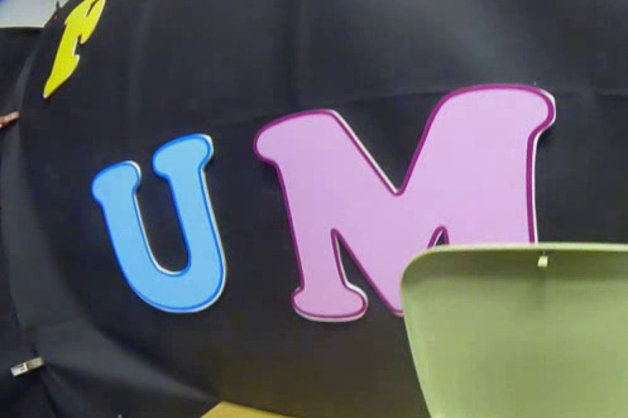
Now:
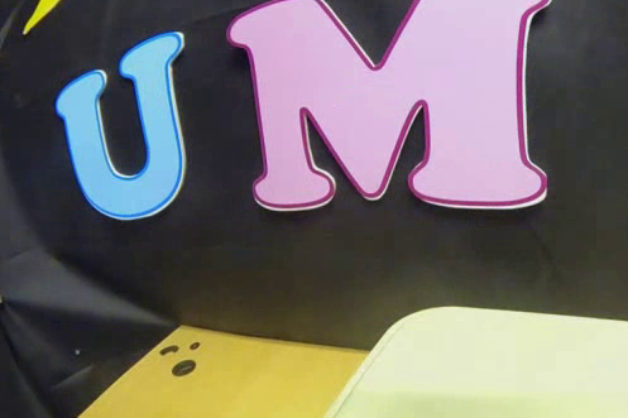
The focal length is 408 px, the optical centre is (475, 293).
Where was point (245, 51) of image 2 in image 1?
[274, 166]
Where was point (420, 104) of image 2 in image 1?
[440, 229]
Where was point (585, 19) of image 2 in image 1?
[589, 132]
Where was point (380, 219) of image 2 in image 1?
hidden
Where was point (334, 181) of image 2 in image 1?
[365, 297]
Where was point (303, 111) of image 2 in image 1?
[334, 232]
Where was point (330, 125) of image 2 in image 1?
[359, 246]
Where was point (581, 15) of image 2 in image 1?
[585, 129]
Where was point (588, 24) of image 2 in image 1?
[592, 138]
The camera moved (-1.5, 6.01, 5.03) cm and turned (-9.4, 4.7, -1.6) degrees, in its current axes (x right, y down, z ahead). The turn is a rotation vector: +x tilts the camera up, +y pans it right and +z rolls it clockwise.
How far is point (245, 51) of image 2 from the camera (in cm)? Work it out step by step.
Match in image 1: (274, 166)
Lens distortion: too large to triangulate
Depth by eye: about 31.1 cm
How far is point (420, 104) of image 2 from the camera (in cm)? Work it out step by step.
Match in image 1: (440, 229)
Lens distortion: too large to triangulate
Depth by eye: about 35.1 cm
